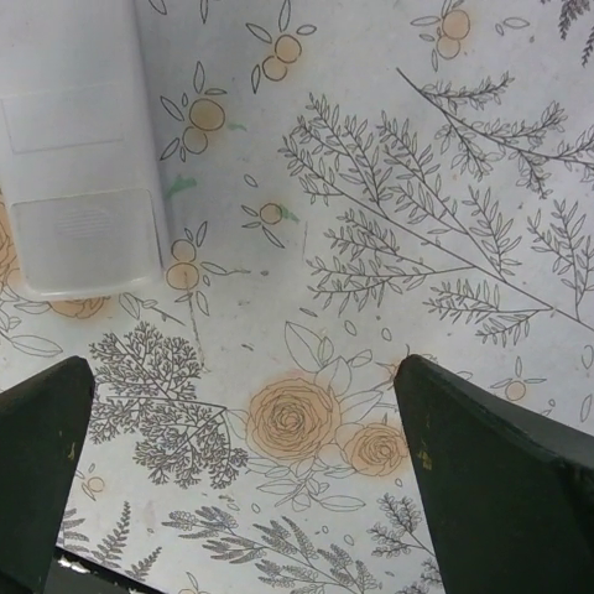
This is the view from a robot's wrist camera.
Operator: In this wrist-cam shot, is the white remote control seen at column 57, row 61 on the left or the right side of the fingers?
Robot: Left!
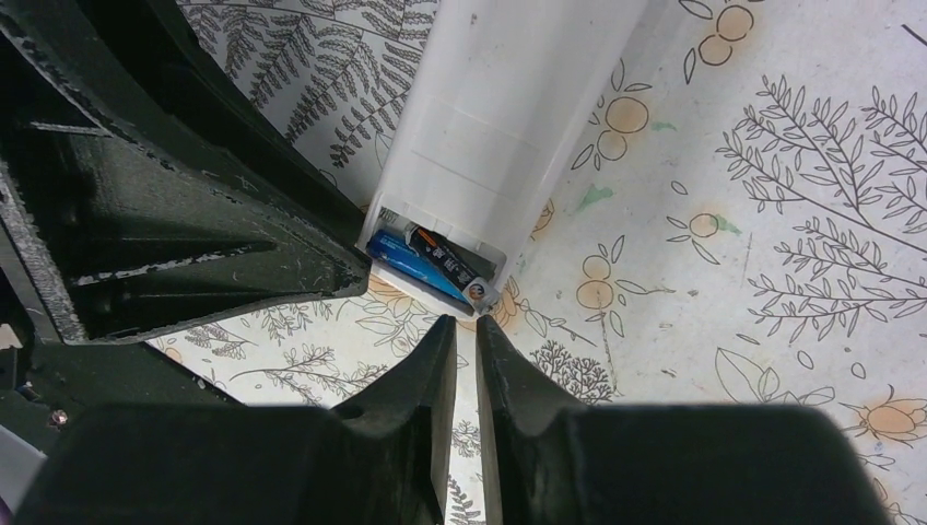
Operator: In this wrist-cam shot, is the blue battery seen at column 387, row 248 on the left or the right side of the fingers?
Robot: Left!
